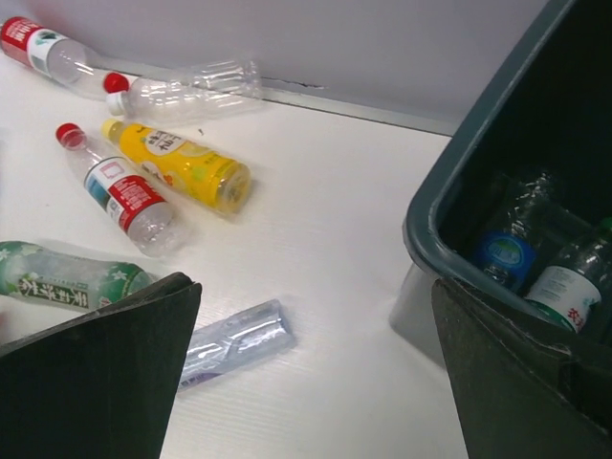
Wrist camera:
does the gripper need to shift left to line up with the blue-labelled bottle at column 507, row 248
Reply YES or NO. NO
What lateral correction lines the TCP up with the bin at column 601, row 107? 27.5 cm to the right
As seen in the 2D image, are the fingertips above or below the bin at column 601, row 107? below
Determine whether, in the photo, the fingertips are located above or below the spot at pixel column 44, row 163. below
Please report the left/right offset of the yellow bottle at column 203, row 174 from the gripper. 13.6 cm to the left
